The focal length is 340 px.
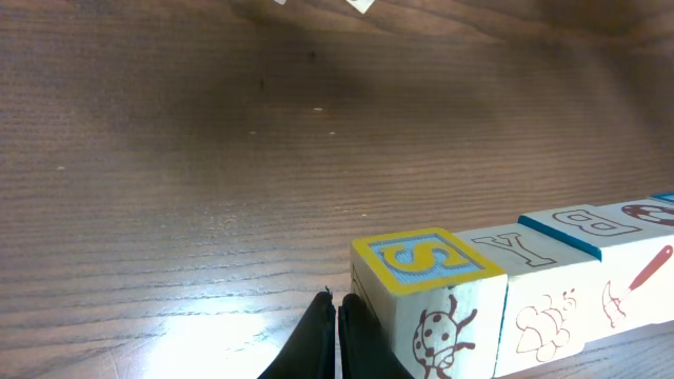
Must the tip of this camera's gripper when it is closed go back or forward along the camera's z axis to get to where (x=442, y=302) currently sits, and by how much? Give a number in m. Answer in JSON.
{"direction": "back", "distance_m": 0.019}

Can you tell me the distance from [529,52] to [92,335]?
359 millimetres

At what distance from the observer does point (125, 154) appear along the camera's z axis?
0.187 m

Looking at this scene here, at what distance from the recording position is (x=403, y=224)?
0.241 m

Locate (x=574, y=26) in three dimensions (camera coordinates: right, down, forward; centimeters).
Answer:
(20.4, -14.2, 29.3)

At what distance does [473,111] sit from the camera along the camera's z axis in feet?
0.850

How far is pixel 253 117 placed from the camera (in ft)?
0.684

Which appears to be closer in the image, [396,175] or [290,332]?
[290,332]

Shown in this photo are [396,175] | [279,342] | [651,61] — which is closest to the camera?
[279,342]

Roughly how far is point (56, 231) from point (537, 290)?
0.716 feet

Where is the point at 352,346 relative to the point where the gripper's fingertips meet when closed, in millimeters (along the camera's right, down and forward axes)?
(4, -4, -30)

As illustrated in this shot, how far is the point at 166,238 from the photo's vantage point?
0.194 metres

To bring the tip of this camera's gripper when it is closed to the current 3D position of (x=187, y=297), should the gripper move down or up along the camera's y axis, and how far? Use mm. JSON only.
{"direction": "down", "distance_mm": 28}

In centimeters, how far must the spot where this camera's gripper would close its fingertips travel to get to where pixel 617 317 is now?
8.2

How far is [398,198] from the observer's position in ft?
0.784

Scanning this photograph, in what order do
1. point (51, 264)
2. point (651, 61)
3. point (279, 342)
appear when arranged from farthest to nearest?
point (651, 61)
point (279, 342)
point (51, 264)

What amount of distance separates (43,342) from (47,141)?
10.4 cm

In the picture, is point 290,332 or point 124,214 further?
point 290,332

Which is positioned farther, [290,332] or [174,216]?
[290,332]

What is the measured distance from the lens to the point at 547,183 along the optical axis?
283mm

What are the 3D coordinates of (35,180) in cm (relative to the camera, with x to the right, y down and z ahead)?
(-15.7, -0.5, 17.4)

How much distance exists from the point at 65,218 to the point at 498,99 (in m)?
0.296

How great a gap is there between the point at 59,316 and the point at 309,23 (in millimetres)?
220

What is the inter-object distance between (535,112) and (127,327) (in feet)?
1.066

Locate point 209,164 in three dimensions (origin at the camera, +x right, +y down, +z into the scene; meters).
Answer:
(-0.076, -0.015, 0.201)

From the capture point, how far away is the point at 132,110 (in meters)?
0.188

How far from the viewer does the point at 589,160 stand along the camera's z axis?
0.298m
